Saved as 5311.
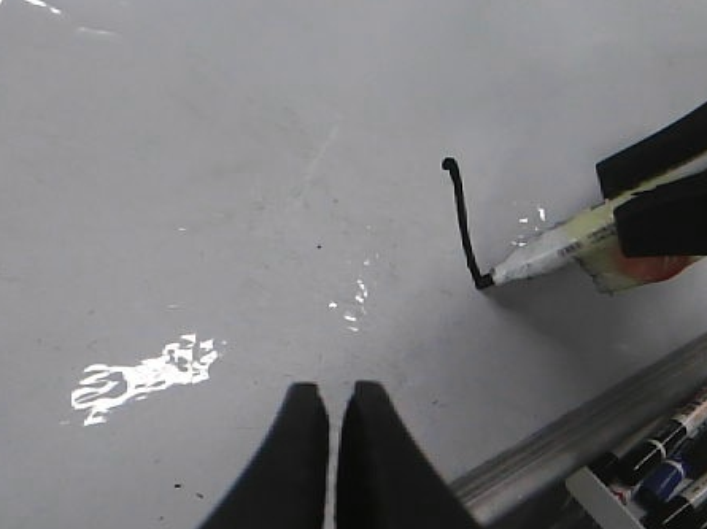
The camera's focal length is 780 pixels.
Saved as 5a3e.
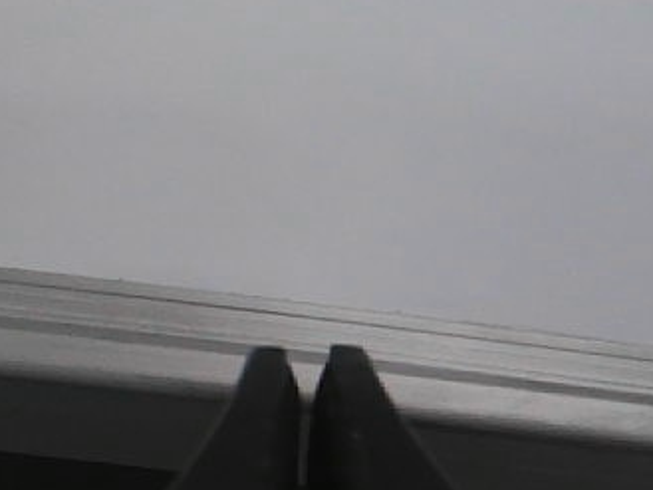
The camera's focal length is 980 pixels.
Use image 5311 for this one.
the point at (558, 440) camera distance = 31 centimeters
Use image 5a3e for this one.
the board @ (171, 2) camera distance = 20 centimeters
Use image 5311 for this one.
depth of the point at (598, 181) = 33 centimeters
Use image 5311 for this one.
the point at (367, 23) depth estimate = 28 centimeters
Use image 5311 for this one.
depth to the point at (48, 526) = 21 centimeters
